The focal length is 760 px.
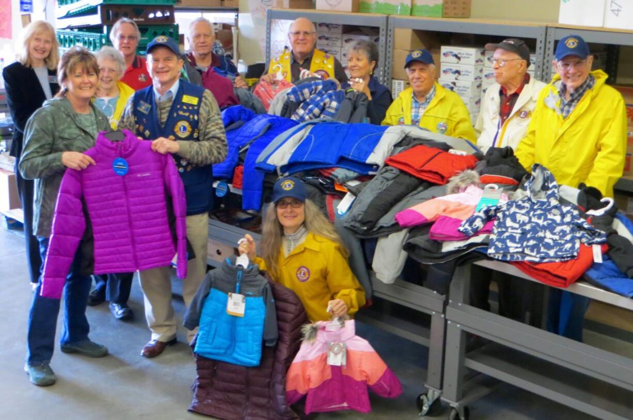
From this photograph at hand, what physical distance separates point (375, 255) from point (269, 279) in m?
0.51

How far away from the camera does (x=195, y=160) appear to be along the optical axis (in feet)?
12.6

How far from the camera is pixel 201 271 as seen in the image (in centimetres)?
417

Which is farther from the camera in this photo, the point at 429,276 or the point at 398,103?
the point at 398,103

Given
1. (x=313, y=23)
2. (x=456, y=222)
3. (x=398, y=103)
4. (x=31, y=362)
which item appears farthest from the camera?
(x=313, y=23)

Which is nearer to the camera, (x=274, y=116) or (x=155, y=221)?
(x=155, y=221)

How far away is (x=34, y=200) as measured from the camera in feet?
12.6

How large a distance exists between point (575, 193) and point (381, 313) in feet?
3.93

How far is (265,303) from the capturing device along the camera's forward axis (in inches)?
138

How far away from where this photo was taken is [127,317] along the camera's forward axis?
4668mm

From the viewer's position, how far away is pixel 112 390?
382 centimetres

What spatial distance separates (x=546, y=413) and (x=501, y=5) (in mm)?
3541

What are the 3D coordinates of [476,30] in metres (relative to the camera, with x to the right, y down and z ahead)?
(1.02, -1.15, 4.84)

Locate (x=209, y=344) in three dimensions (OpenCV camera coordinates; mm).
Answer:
(-504, 636, 3588)

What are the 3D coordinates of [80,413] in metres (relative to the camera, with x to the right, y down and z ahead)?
(-1.12, 0.97, 3.61)

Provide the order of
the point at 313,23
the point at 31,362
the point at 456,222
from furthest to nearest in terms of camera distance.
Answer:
the point at 313,23
the point at 31,362
the point at 456,222

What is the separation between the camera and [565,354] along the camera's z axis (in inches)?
122

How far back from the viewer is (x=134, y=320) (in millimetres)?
4680

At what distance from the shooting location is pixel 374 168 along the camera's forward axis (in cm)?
388

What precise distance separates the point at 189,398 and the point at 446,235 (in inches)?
60.1

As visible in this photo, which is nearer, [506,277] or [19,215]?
[506,277]

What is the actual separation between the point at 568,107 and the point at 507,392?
1.46 metres

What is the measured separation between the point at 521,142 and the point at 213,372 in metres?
1.94
